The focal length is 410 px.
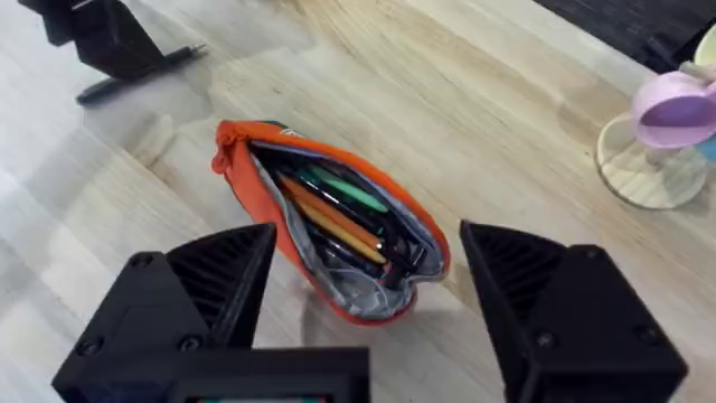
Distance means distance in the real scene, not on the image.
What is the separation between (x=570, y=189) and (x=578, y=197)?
1.1 cm

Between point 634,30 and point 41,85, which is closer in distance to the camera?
point 41,85

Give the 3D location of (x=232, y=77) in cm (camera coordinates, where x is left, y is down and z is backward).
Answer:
(14.0, -12.7, -43.7)

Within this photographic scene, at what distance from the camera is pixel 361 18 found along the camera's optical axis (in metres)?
0.453

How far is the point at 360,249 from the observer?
352 millimetres

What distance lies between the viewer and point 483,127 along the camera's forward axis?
0.412 m

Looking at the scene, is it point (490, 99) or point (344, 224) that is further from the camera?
point (490, 99)

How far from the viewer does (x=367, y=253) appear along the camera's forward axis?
0.352 m

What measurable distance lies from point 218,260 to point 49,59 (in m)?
0.453

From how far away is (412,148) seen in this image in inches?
16.07

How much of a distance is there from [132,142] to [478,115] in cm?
35.5

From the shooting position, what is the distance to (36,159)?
418mm

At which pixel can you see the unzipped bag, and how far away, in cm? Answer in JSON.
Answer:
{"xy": [337, 228], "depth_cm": 35.6}

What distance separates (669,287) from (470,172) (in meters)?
0.201

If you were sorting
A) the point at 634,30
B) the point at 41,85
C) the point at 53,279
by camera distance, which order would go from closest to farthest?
the point at 53,279 < the point at 41,85 < the point at 634,30

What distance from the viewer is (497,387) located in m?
0.346

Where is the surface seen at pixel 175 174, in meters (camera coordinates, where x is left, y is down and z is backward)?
(0.188, -0.022, -0.409)

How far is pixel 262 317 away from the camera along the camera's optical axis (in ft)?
1.208
